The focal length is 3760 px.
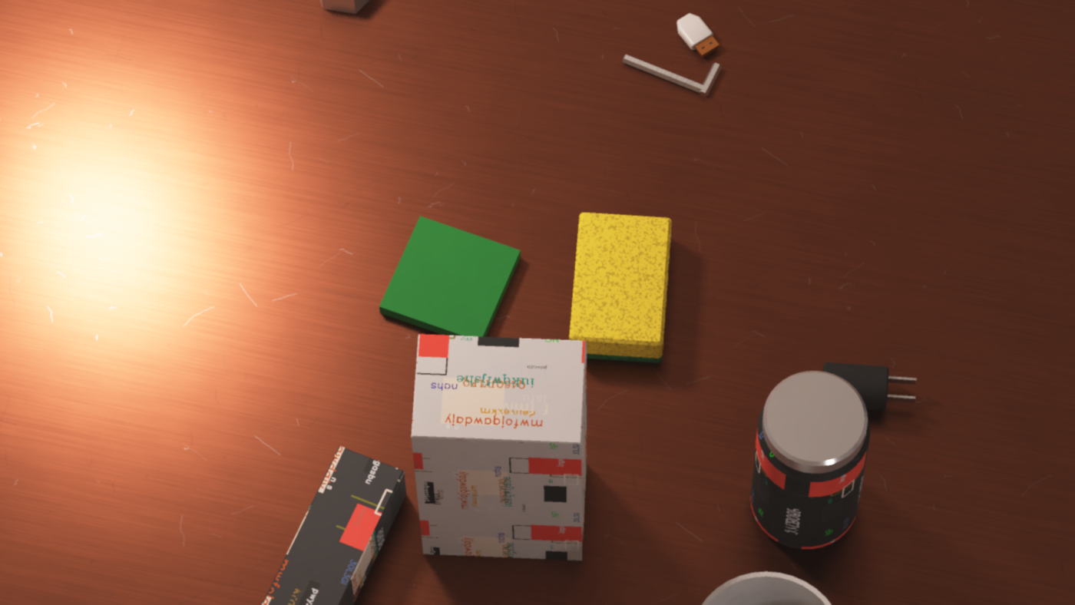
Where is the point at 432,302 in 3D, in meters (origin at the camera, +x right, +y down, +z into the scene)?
(-0.067, 0.000, 2.396)

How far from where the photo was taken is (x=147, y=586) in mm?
2324

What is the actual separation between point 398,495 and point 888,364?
32.5 centimetres

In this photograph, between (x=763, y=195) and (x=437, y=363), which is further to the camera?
(x=763, y=195)

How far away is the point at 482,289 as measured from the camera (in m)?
2.400

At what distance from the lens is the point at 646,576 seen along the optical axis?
2.323 m

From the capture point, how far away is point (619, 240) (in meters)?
2.393

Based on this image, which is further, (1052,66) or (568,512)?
(1052,66)

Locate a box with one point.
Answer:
(501, 446)

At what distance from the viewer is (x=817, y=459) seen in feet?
7.262

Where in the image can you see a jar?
[809, 460]

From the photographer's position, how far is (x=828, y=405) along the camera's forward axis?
2229 millimetres

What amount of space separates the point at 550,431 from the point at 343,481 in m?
0.194

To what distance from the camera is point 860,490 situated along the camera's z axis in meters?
2.299

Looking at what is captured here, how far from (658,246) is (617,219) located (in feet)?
0.106

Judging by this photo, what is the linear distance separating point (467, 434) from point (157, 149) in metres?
0.397

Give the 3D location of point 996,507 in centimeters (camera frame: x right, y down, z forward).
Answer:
(28.6, 12.7, 234.0)

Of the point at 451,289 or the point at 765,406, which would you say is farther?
the point at 451,289

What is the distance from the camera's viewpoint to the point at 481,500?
2250 mm
